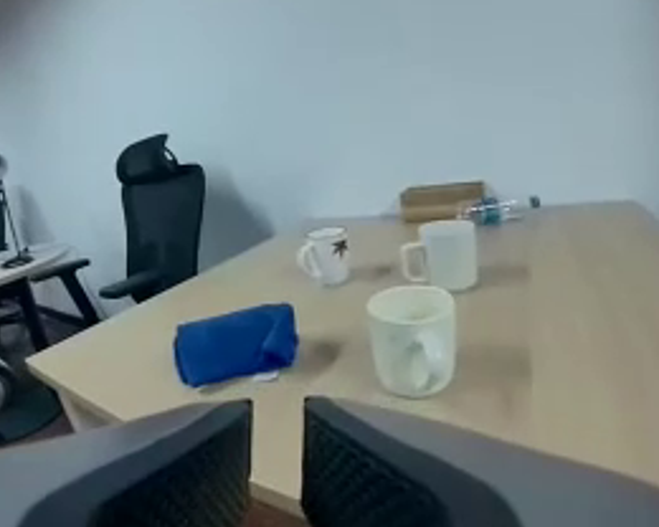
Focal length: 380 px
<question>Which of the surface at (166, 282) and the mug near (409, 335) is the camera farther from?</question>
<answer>The surface at (166, 282)</answer>
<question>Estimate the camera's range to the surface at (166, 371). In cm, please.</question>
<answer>48.4 centimetres</answer>
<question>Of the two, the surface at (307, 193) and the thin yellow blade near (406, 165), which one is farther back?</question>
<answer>Thin yellow blade not found</answer>
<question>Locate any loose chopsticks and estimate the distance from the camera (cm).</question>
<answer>Not in frame</answer>
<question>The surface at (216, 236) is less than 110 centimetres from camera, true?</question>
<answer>No</answer>
